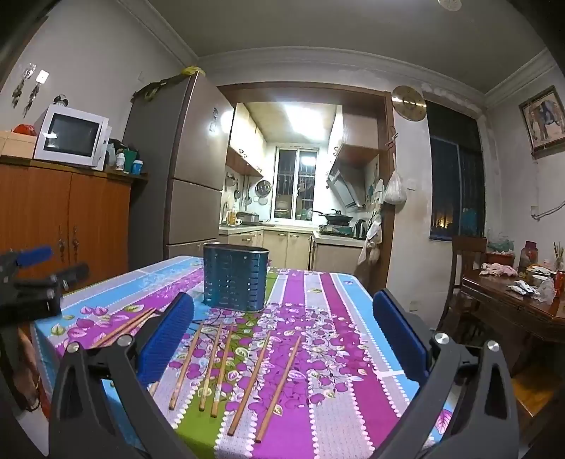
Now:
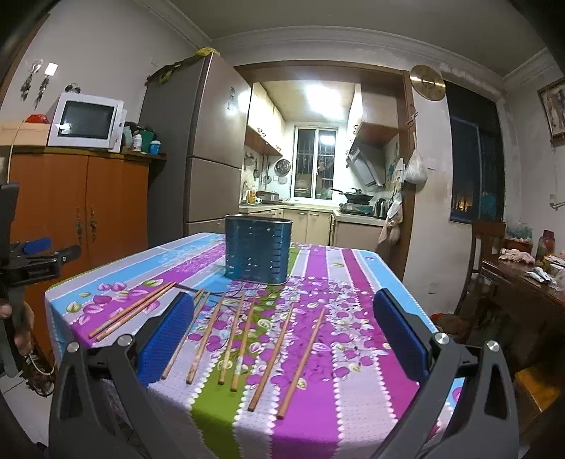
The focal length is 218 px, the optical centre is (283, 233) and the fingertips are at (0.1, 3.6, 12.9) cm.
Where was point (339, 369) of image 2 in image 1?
[314, 396]
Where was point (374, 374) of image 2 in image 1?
[349, 400]
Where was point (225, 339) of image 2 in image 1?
[204, 367]
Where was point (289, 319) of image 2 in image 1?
[265, 347]
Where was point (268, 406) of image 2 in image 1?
[247, 431]
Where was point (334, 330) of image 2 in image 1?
[310, 358]
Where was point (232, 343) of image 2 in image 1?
[210, 371]
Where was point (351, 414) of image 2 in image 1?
[326, 438]
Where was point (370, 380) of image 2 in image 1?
[345, 405]
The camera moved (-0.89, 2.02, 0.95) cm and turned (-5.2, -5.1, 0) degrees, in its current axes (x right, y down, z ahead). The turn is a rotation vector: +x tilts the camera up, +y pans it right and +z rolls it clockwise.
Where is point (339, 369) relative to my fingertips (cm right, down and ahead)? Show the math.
Match in image 1: (314, 396)
Lens distortion: too large to triangulate
Estimated depth ≈ 22.1 cm
Right of the camera ≈ 6.8 cm
Down from the camera ≈ 16.5 cm
Offset = (right, down, depth) − fingertips = (6.8, 16.5, 22.1) − (0.1, 3.6, 12.9) = (6.7, 12.9, 9.2) cm
Between the fingers? no
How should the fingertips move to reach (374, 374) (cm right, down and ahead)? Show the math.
Match in image 1: (349, 400)
Lens distortion: too large to triangulate
Estimated depth ≈ 20.6 cm
Right of the camera ≈ 11.1 cm
Down from the camera ≈ 17.2 cm
Offset = (right, down, depth) − fingertips = (11.1, 17.2, 20.6) − (0.1, 3.6, 12.9) = (11.0, 13.6, 7.7) cm
Between the fingers? no
